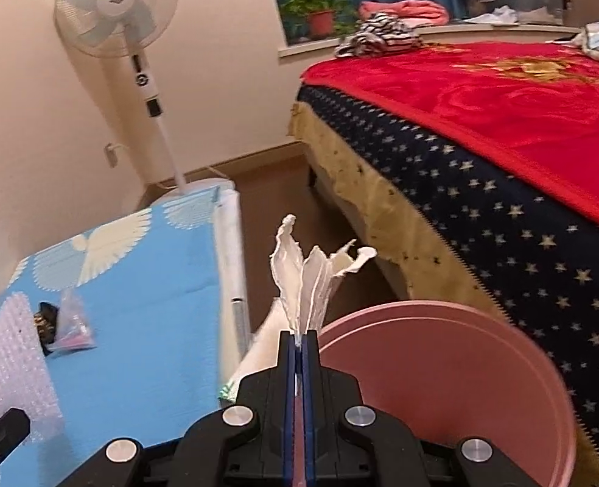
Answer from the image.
[request] Which is farther away in this picture, the pink trash bin near (450, 401) or the bed near (571, 194)?
[reply] The pink trash bin lies farther out.
[request] Which is farther away in this picture, pixel (575, 66) or pixel (111, 212)?
[reply] Pixel (111, 212) lies farther out.
[request] Which is farther away in this picture, pixel (45, 167) or pixel (212, 75)?
[reply] Pixel (212, 75) lies farther out.
[request] Which is farther away in this picture, pixel (416, 72) or pixel (572, 385)?
[reply] Pixel (416, 72) lies farther out.
